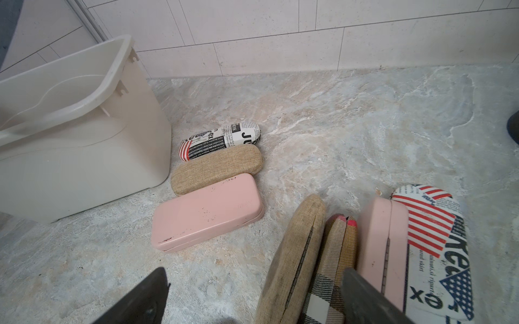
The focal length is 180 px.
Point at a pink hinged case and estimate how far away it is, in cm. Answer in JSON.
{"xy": [224, 206], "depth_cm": 26.2}
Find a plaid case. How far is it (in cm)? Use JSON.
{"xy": [323, 307], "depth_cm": 15.4}
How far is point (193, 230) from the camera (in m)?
0.253
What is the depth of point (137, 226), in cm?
31.5
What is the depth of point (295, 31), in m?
0.426
